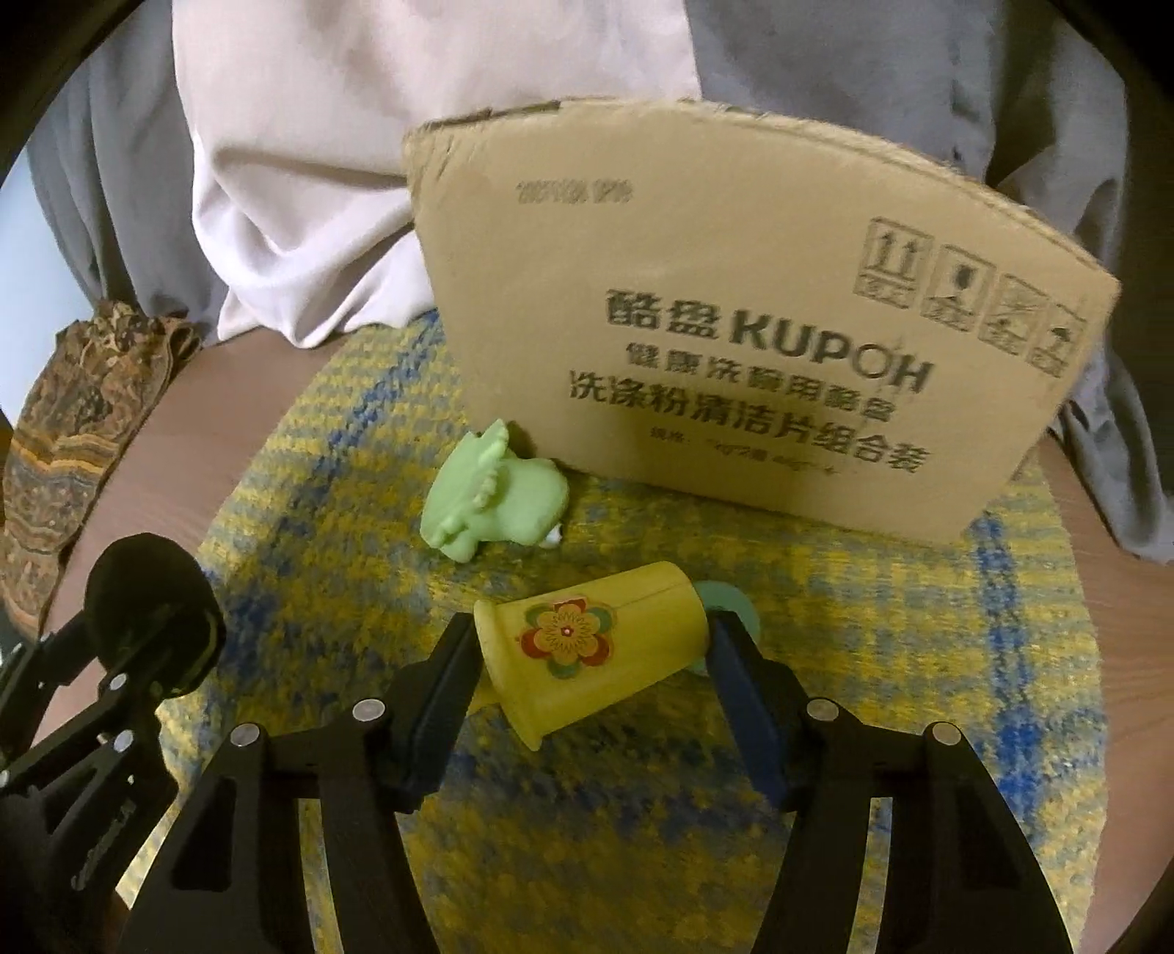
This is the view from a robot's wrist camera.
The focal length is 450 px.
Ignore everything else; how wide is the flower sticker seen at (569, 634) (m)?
0.021
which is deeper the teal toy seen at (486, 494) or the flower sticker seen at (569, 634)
teal toy
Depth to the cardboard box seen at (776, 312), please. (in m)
0.112
